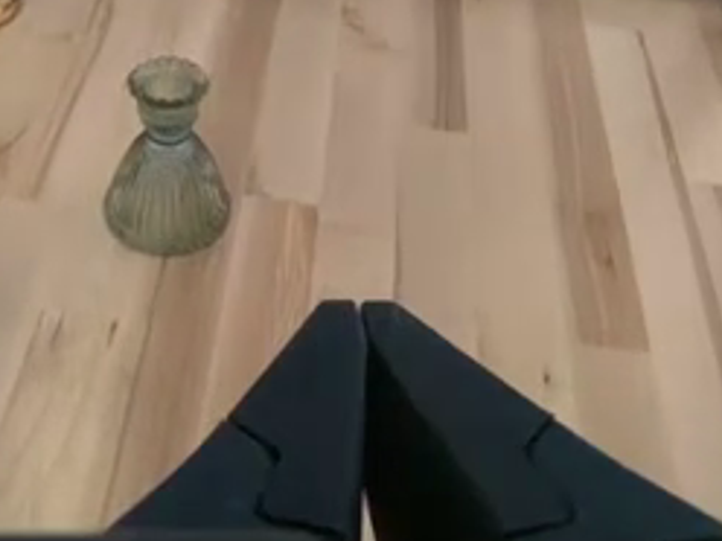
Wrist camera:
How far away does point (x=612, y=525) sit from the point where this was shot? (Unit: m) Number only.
0.062
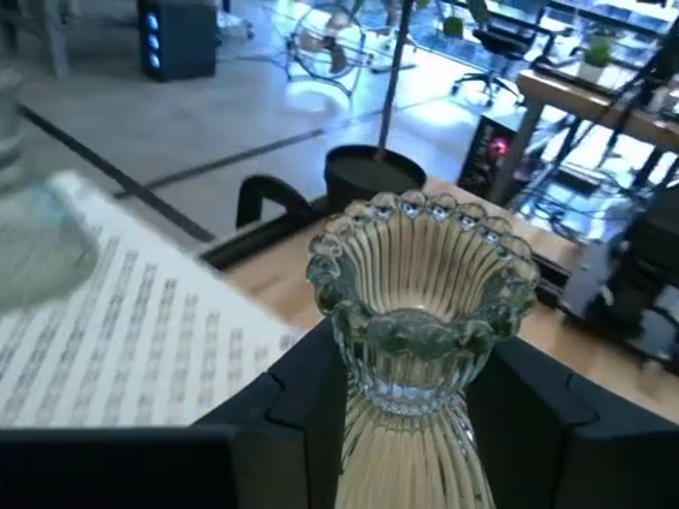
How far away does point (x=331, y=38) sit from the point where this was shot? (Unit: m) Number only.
4.096
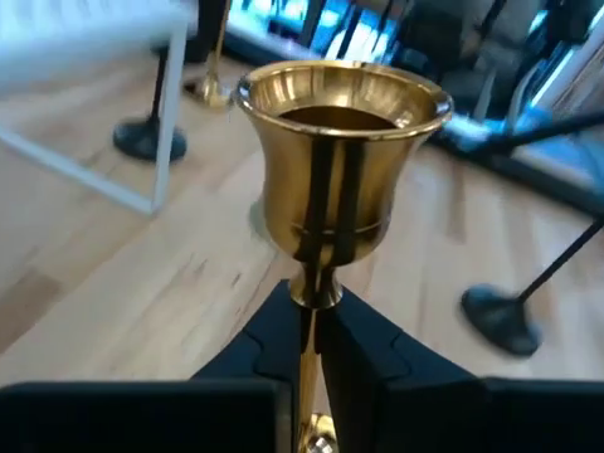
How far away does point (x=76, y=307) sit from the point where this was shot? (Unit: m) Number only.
0.245
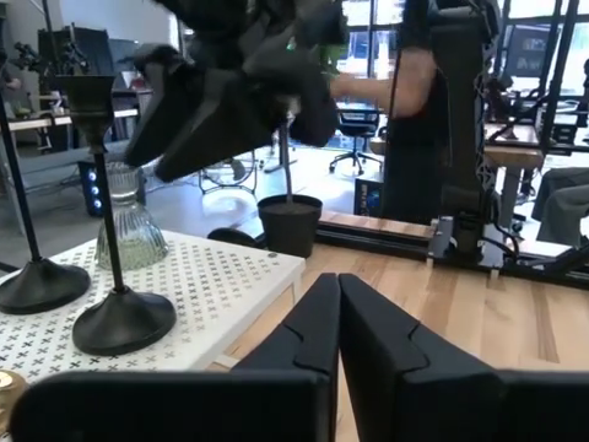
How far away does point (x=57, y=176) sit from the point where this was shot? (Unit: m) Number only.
3.635
